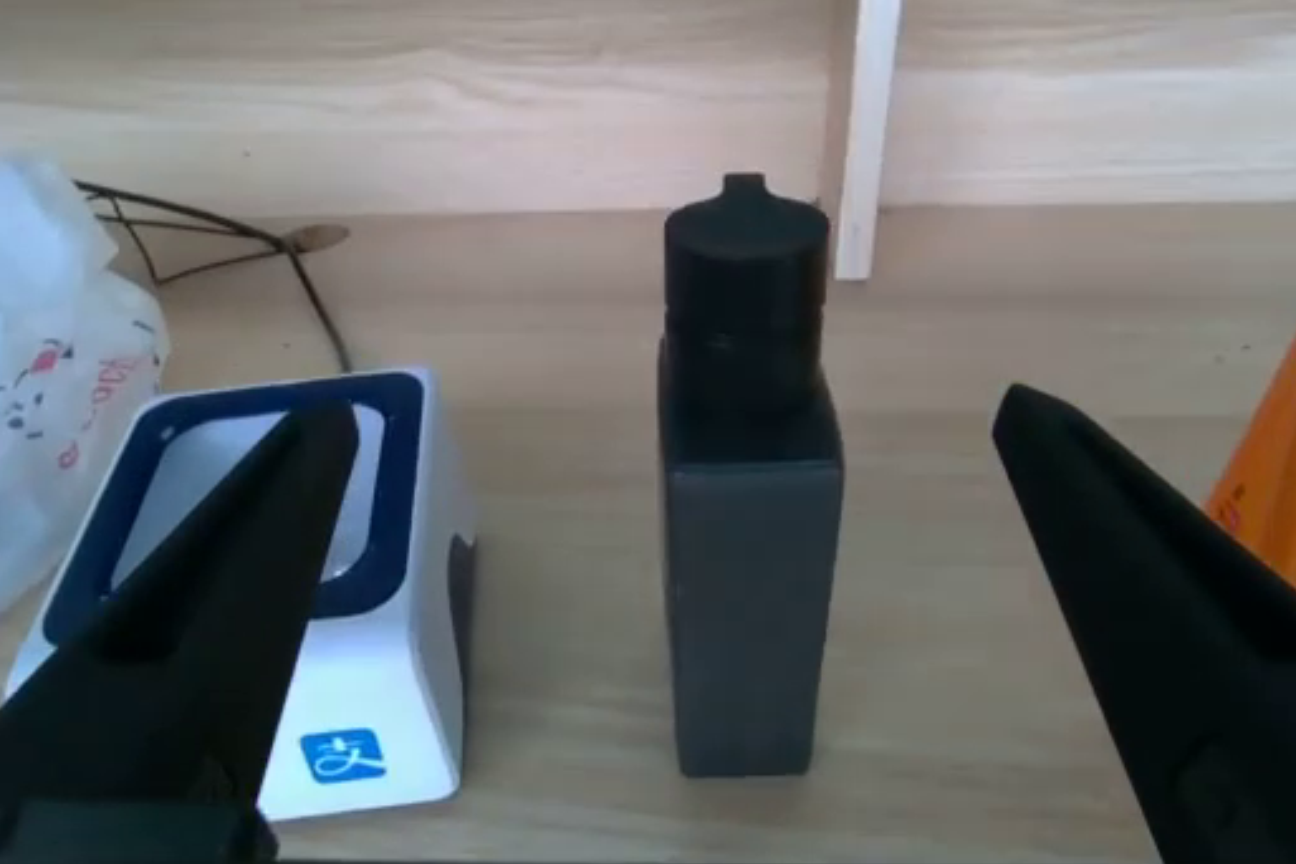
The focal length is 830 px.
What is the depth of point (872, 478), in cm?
30.0
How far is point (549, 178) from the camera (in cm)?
52.0
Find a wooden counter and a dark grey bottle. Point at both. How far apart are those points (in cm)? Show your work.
Wooden counter: pixel (1029, 349), depth ~ 35.5 cm
Dark grey bottle: pixel (751, 577), depth ~ 16.1 cm
Offset in the image plane ~ 16.5 cm
Depth offset = 35.5 - 16.1 = 19.4 cm
Total distance = sqrt(offset in the image plane**2 + depth offset**2) = sqrt(16.5**2 + 19.4**2) = 25.5 cm
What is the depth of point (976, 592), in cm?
25.4
